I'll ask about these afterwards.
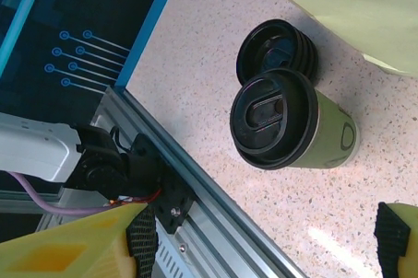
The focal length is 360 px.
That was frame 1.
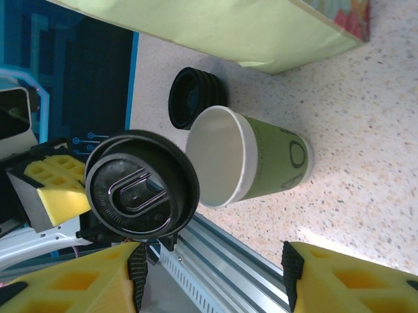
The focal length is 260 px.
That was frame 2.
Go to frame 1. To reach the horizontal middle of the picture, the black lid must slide left.
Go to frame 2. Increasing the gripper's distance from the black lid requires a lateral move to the right.
